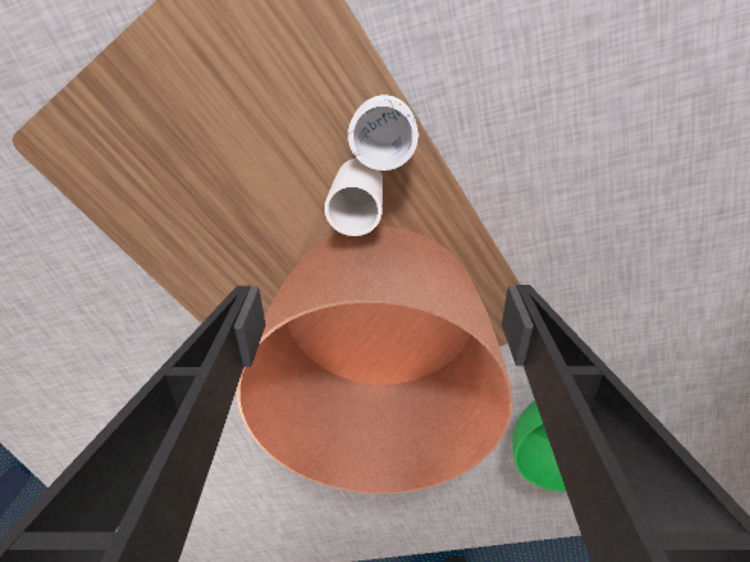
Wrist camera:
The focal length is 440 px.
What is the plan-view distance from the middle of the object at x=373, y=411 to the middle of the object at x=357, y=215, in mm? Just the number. 141
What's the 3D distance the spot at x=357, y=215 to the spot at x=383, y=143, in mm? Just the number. 61
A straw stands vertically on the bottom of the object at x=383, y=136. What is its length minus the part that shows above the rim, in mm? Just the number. 42
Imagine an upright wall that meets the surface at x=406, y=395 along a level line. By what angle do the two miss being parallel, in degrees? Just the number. 7
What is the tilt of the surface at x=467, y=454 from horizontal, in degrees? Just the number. 90
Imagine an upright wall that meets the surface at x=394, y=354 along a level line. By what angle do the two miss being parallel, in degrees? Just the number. 90
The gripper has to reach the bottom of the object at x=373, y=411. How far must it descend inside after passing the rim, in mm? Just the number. 118
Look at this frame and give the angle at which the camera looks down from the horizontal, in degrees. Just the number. 57
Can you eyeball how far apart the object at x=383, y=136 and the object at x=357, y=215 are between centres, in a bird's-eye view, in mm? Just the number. 54
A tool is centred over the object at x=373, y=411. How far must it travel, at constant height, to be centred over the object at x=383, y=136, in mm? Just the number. 190
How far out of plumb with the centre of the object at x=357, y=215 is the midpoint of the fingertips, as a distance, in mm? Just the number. 71
